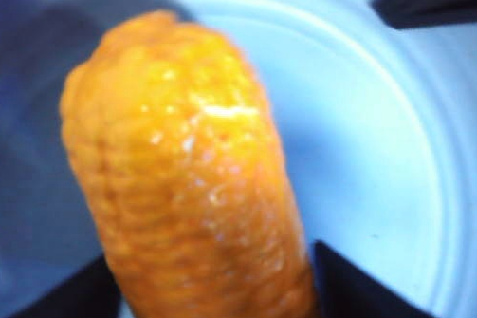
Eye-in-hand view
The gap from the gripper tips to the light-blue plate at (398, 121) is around 7cm.
